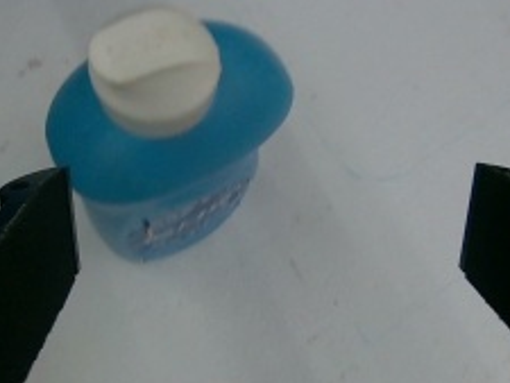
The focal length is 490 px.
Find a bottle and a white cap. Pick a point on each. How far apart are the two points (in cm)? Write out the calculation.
Bottle: pixel (173, 103), depth ≈ 11.7 cm
White cap: pixel (153, 53), depth ≈ 11.4 cm
Offset in the image plane ≈ 1.2 cm
Depth offset = 11.7 − 11.4 = 0.3 cm
Straight-line distance = √(offset in the image plane² + depth offset²) = √(1.2² + 0.3²) = 1.2 cm
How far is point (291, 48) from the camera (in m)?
0.348
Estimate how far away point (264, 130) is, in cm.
15.0
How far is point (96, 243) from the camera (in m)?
0.297
